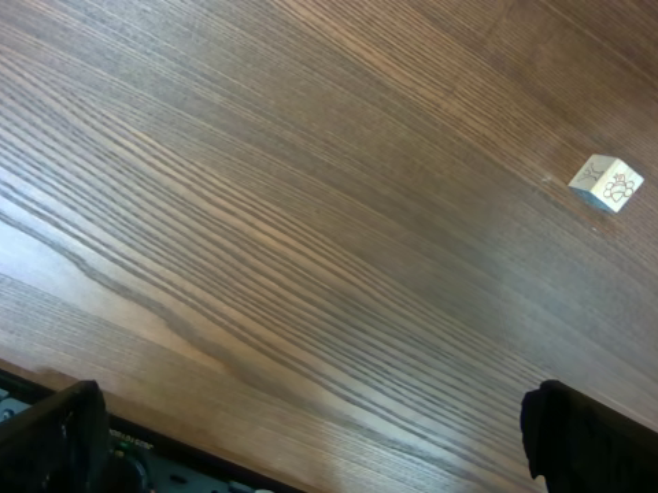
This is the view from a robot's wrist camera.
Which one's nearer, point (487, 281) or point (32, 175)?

Point (32, 175).

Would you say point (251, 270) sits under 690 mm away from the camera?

Yes.

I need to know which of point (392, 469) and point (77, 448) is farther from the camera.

Point (392, 469).

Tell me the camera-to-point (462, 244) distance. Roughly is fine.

361 mm.

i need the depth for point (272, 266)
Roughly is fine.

352 mm.

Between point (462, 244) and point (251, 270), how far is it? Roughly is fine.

171 mm.

